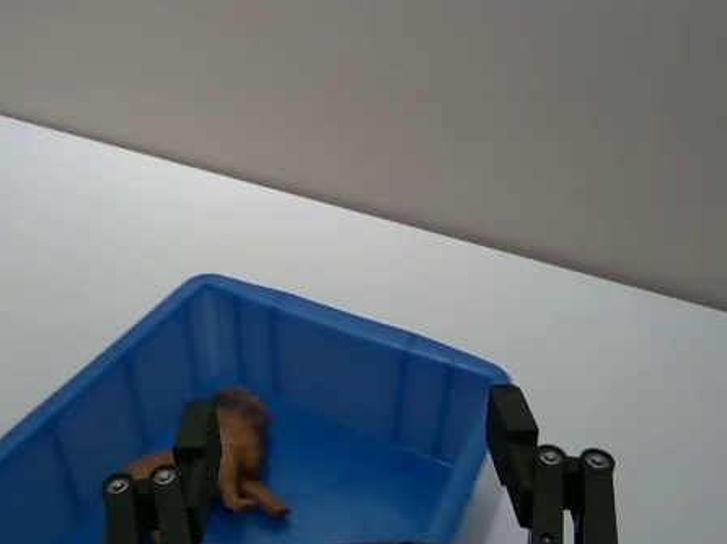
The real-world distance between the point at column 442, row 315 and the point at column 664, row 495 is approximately 0.171m.
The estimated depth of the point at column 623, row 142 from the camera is 0.442m.
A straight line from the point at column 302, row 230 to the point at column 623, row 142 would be 0.250m long.
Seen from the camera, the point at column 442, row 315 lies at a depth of 0.448m.
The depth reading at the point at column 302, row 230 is 0.528m.
